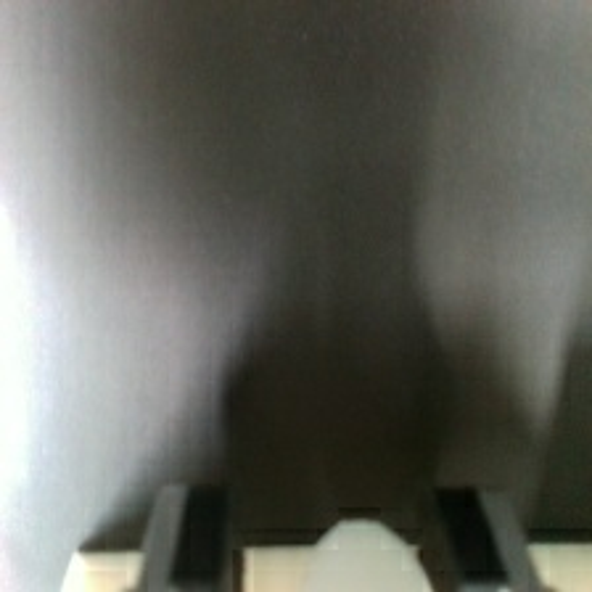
how far away is the point at 334,424 from the camera in this shot
(Unit: cm)
Answer:
8.8 cm
How far does the camera sit from the point at 524,503? (Unit: cm)
Answer:
9.6 cm
Can you see whether the point at 352,500 or the point at 130,165 is farther from the camera?
Answer:
The point at 352,500
Work out how far the point at 249,442 is from the camera's viewpoint. (Unit: cm)
Answer:
8.9 cm
So how far away from us is the point at 244,368 in this picture? (Unit: cm)
Answer:
8.4 cm
